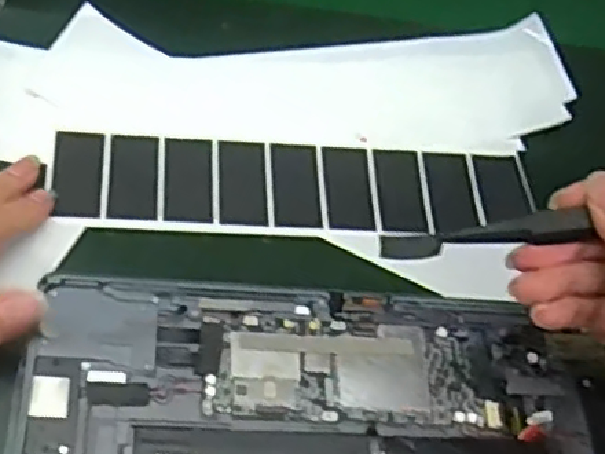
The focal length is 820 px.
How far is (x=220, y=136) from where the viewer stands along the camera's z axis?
0.42 metres

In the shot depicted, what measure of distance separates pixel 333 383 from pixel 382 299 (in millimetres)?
47

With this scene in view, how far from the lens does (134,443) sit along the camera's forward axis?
31.2 cm

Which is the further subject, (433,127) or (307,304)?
(433,127)

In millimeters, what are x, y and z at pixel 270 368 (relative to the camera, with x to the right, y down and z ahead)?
(-13, 59, 340)

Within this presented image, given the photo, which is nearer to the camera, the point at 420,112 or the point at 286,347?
the point at 286,347

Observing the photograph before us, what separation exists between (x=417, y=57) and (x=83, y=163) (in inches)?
7.81

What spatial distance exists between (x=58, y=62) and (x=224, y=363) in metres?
0.19

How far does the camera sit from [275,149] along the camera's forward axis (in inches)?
16.64

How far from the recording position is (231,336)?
34.4cm

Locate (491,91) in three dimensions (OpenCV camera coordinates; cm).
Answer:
(10.4, -7.5, 46.6)

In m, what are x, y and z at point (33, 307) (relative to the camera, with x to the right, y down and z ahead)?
(-0.105, 0.031, 0.314)

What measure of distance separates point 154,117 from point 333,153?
0.308 ft

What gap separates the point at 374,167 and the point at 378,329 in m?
0.10

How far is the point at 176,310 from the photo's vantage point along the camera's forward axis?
1.134 ft

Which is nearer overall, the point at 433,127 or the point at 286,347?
the point at 286,347

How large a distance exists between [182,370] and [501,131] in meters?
0.23

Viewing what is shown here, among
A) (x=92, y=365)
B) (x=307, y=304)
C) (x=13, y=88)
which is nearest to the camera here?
(x=92, y=365)

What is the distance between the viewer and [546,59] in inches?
18.94

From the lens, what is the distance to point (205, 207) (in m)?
0.40

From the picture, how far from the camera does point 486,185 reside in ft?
1.43

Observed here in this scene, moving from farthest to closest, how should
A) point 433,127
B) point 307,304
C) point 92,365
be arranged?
point 433,127 > point 307,304 > point 92,365

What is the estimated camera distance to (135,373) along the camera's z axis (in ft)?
1.07
